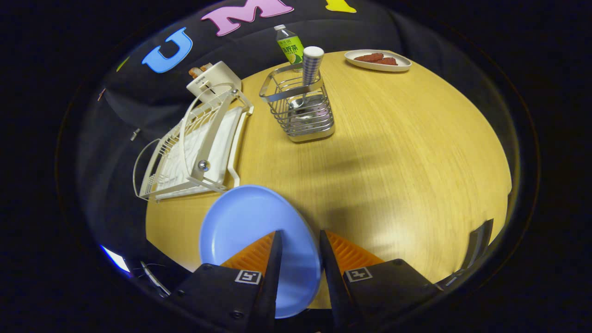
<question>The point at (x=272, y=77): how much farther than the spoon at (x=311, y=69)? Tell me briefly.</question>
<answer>7.9cm farther.</answer>
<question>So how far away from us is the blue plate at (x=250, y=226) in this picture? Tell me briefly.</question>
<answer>It's 17.3cm away.</answer>
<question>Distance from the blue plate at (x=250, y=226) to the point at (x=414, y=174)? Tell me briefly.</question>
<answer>Best guess: 21.2cm.</answer>
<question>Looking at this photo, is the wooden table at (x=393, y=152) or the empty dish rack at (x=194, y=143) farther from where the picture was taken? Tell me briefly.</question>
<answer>Looks like the empty dish rack.</answer>
